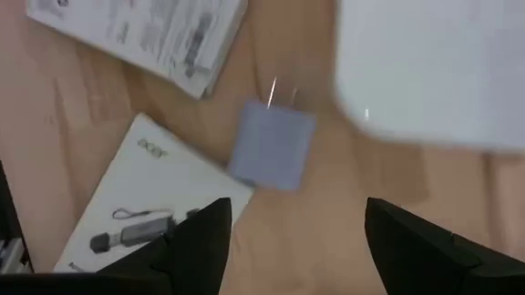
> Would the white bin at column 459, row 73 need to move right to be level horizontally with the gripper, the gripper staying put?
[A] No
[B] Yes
[A] No
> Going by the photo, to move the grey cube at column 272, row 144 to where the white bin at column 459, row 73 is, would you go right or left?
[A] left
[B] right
[B] right
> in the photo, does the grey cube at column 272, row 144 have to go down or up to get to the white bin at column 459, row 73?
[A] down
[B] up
[B] up
